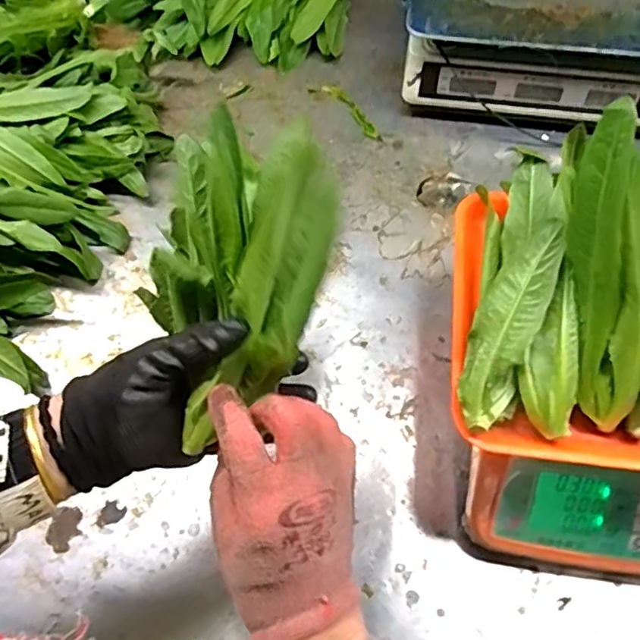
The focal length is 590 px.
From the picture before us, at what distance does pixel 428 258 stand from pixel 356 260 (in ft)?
0.252

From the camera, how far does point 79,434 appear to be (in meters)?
0.350

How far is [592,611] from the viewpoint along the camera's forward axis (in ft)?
1.522

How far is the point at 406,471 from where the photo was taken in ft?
1.721

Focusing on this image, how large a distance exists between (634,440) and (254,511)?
0.281 m

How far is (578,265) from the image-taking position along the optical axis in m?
0.398

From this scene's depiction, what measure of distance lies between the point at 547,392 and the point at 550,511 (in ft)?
0.390

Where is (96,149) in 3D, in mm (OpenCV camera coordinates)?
(-251, -192, 661)

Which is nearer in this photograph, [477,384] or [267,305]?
[267,305]

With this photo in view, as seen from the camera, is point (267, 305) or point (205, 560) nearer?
point (267, 305)

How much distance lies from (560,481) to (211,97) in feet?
2.009

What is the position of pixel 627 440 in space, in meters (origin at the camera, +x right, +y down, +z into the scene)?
(0.218, 0.086, 0.417)

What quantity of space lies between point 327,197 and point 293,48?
528mm

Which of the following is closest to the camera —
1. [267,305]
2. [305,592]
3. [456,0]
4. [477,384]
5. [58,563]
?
[305,592]

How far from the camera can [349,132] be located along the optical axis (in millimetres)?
720

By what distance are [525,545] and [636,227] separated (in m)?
0.258

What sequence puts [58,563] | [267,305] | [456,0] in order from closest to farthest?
[267,305]
[58,563]
[456,0]

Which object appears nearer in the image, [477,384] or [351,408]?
[477,384]

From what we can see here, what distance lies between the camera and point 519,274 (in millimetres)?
408

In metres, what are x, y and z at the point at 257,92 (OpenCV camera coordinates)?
(-0.081, -0.296, 0.764)

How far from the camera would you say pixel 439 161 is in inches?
27.27

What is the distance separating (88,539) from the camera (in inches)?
19.83

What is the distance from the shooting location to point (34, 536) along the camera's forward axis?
0.502 metres
